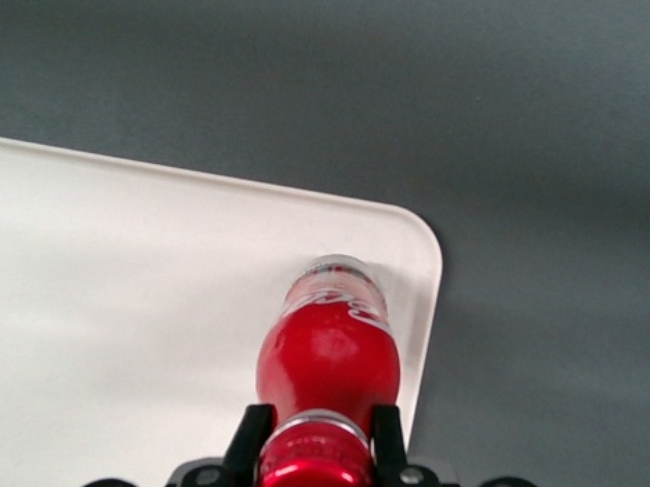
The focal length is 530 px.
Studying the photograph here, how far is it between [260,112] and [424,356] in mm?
174

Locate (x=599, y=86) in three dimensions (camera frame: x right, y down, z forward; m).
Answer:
(0.159, -0.091, 0.300)

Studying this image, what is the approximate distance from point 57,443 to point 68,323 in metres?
0.077

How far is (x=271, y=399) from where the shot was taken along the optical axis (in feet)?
0.538

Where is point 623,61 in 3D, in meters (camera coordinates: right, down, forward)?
(0.172, -0.105, 0.298)

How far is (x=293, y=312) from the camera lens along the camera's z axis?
19.7 cm

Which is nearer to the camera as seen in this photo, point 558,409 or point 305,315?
point 305,315

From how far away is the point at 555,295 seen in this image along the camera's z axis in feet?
1.008

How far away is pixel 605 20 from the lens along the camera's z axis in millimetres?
298

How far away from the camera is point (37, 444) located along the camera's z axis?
0.337m

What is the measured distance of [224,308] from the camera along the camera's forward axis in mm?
324

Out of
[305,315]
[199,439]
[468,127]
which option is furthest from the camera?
[199,439]

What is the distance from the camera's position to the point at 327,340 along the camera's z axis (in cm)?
17.2

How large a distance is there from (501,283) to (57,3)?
0.313 m

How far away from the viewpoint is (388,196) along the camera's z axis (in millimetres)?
313

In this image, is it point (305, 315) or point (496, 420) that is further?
point (496, 420)

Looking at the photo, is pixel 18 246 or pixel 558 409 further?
pixel 18 246

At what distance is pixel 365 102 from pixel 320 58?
37 mm

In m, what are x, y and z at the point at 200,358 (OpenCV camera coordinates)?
(-0.076, 0.070, 0.327)

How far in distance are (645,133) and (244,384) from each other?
0.279 m

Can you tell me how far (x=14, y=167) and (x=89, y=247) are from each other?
67 mm

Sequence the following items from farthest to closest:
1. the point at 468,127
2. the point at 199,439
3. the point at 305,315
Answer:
1. the point at 199,439
2. the point at 468,127
3. the point at 305,315

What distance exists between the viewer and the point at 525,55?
303 millimetres
